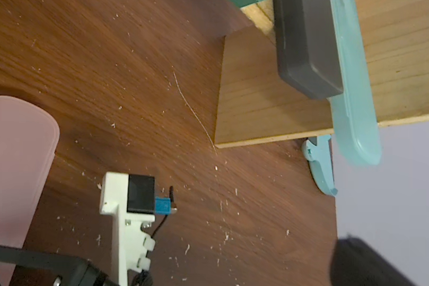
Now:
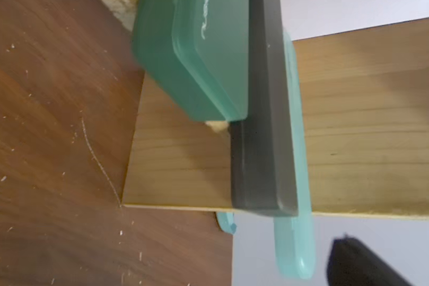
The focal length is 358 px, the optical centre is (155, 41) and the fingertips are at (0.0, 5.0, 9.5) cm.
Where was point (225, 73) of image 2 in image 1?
out of view
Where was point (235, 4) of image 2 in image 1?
out of view
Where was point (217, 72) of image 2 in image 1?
out of view
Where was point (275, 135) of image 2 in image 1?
[307, 19]
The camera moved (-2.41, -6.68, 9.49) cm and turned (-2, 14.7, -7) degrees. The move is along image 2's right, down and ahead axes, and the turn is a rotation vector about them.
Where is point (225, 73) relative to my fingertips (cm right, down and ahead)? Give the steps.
Match in image 1: out of view, so can't triangulate
Estimated depth ≈ 15.7 cm
Right of the camera = (x − centre x) × depth / focal length = (225 − 155) × 15.7 / 358 = 3.1 cm
Down from the camera = (y − centre y) × depth / focal length = (73 − 41) × 15.7 / 358 = 1.4 cm
Offset = (right, down, depth) − fingertips = (3.1, 1.4, 15.7) − (0.0, 5.0, 9.5) = (3.1, -3.6, 6.2) cm
Between the fingers? no
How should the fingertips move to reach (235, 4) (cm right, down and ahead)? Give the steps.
Match in image 1: out of view, so can't triangulate
Estimated depth ≈ 18.4 cm
Right of the camera = (x − centre x) × depth / focal length = (235 − 155) × 18.4 / 358 = 4.1 cm
Down from the camera = (y − centre y) × depth / focal length = (4 − 41) × 18.4 / 358 = -1.9 cm
Offset = (right, down, depth) − fingertips = (4.1, -1.9, 18.4) − (0.0, 5.0, 9.5) = (4.1, -6.9, 8.9) cm
Between the fingers? no
